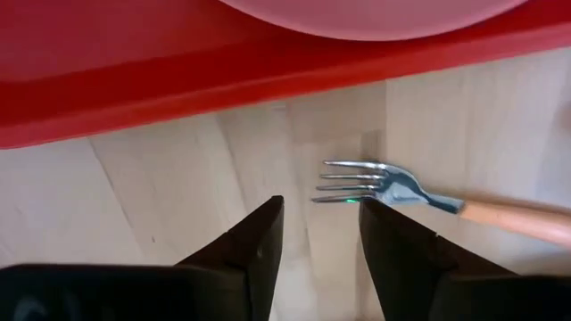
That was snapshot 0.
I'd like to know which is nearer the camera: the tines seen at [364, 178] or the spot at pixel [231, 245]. the spot at pixel [231, 245]
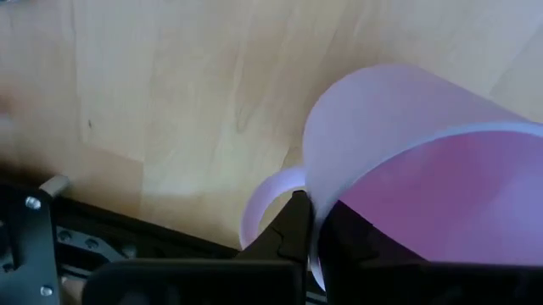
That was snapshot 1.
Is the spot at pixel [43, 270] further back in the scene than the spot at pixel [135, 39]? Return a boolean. true
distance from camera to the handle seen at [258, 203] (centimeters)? It's 13.9 centimetres away.
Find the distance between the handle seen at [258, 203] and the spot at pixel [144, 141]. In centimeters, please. Around 10.4 centimetres, point to point.
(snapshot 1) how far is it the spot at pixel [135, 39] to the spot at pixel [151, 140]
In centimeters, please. Straight line: 6.6 centimetres.
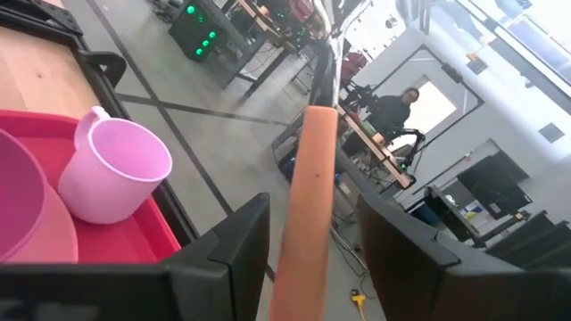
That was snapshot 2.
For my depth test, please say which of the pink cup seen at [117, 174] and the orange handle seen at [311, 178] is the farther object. The pink cup is further.
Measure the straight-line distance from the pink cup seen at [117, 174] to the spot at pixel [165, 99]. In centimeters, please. Best guess: 226.9 centimetres.
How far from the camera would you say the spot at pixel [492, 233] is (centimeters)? Close to 254.6 centimetres.
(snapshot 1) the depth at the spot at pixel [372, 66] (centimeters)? Maybe 15.2 centimetres.
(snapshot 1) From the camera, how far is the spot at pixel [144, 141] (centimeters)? The camera is 19.2 centimetres from the spot at pixel [144, 141].
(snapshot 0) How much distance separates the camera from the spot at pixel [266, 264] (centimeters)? It's 7.3 centimetres away.
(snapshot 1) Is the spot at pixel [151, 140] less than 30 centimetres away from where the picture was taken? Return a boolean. true
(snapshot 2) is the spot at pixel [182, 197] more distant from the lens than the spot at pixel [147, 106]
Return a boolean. false
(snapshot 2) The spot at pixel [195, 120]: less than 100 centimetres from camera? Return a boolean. false
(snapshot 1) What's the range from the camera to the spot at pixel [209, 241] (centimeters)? About 23.1 centimetres from the camera.
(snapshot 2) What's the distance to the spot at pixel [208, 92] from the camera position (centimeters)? Depth: 302.4 centimetres.
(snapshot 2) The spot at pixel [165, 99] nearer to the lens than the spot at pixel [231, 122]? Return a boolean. true
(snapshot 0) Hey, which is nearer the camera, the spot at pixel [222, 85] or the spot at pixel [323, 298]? Pretty sure it's the spot at pixel [222, 85].
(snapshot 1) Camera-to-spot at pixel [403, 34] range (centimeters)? It's 15.0 centimetres away.
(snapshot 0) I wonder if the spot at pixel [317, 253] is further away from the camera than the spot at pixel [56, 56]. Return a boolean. true
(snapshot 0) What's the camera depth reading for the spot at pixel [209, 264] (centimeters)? Around 6.1 centimetres.
